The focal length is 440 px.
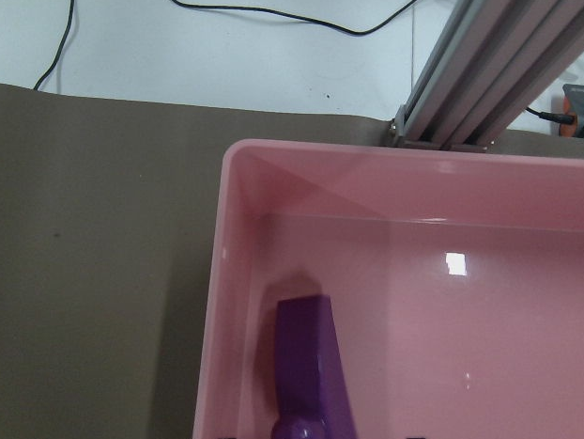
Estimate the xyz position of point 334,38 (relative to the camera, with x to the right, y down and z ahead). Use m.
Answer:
(0.049, -0.209, 0.505)

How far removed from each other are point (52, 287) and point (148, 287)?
0.069 m

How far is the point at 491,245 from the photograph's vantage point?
1.057ft

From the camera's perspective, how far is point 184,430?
0.286 m

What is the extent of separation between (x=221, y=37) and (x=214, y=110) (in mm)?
194

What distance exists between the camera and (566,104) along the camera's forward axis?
45.9 cm

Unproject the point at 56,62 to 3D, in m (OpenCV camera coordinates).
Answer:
(-0.266, -0.177, 0.493)

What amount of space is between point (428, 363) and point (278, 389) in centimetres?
10.7

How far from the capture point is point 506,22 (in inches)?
8.05

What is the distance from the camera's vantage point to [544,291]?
313 mm

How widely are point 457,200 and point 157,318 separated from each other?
0.721 feet

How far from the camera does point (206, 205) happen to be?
1.081 ft

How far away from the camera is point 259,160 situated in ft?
0.817

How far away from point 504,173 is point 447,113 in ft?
0.191

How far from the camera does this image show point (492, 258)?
319mm

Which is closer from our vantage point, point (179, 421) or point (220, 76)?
point (179, 421)

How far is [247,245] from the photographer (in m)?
0.292

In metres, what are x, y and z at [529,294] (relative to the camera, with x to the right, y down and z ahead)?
(0.170, 0.054, 0.312)

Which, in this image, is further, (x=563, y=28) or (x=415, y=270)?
(x=415, y=270)

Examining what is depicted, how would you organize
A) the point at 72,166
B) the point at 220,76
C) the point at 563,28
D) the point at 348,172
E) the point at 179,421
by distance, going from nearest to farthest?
the point at 563,28, the point at 348,172, the point at 179,421, the point at 72,166, the point at 220,76

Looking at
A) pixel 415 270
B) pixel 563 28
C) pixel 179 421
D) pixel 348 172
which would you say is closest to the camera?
pixel 563 28

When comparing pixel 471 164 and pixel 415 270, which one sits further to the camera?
pixel 415 270

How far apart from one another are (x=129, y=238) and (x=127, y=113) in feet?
0.342
